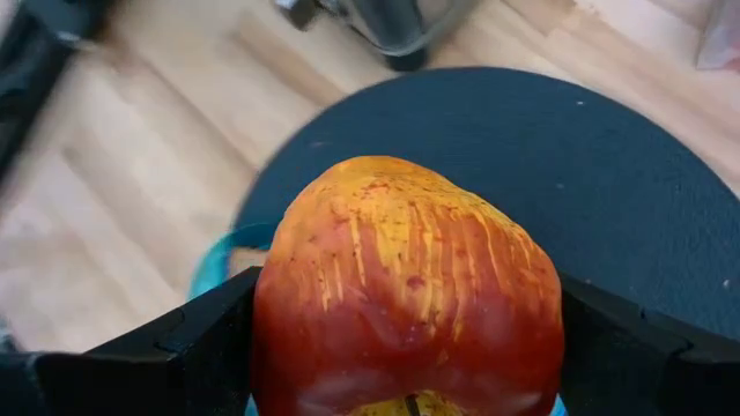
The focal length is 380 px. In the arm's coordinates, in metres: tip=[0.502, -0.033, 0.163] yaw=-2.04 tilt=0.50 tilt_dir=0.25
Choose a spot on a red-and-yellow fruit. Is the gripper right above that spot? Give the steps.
Red-and-yellow fruit: at (404, 289)
Spot straight below the gripper: (402, 273)
Gap right in the picture: about 0.012 m
Gap up in the picture: about 0.004 m
Picture right, in the arm's axes = (cos(yaw), sin(yaw)) = (cos(-2.04), sin(-2.04)) = (-0.452, -0.892)
Picture up, in the arm's axes = (-sin(yaw), cos(yaw)) = (0.892, -0.452)
Move = gap right * picture right + gap up * picture up = 0.012 * (-0.452, -0.892) + 0.004 * (0.892, -0.452) = (-0.002, -0.013) m
New position = tip + move = (0.502, -0.033) + (-0.002, -0.013) = (0.500, -0.046) m
Distance to move = sqrt((-0.002)^2 + (-0.013)^2) = 0.013 m
Lined up (within 0.02 m)? 0.013 < 0.02, so yes
